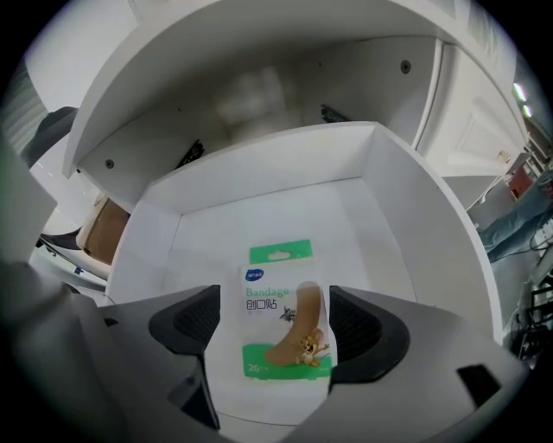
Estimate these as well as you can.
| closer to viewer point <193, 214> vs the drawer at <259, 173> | The drawer at <259, 173>. |
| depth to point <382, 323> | 3.4 centimeters. |
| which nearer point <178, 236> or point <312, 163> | Point <312, 163>. |
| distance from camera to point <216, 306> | 7.4 centimeters. |
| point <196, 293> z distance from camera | 6.5 centimeters. |
